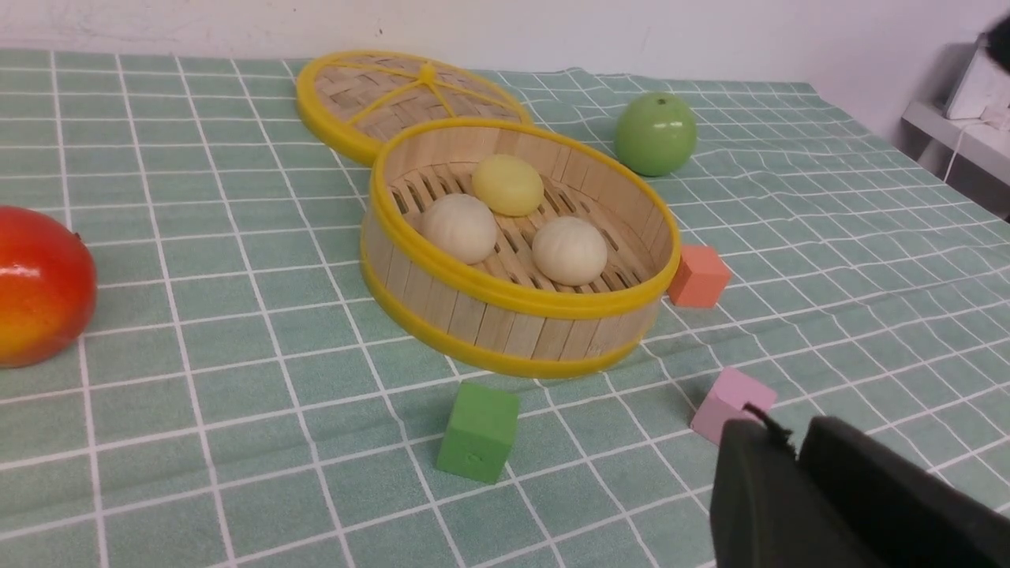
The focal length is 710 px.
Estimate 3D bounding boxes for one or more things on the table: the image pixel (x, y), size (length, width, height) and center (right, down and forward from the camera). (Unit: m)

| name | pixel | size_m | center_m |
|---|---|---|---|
| green block | [476, 444] | [0.034, 0.034, 0.034] | [-0.015, 0.082, 0.379] |

